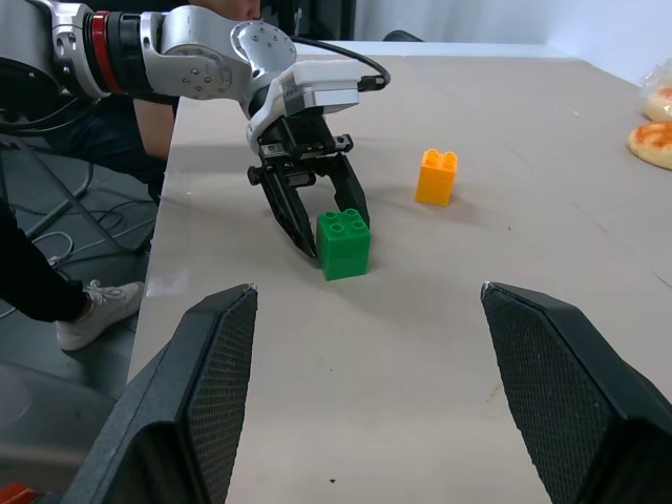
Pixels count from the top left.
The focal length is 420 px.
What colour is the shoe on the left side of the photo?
The shoe is white.

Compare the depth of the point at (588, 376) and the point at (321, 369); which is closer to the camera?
The point at (588, 376)

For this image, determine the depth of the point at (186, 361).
Approx. 67 millimetres

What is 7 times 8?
It's 56.

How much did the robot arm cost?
I can't tell from the photo.

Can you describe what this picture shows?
A robot arm's black gripper is at a toy brick on a pale table, with another brick and some round bread-like items nearby, and a second gripper's dark jaws in the foreground.

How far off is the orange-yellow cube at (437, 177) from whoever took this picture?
Approx. 363 millimetres

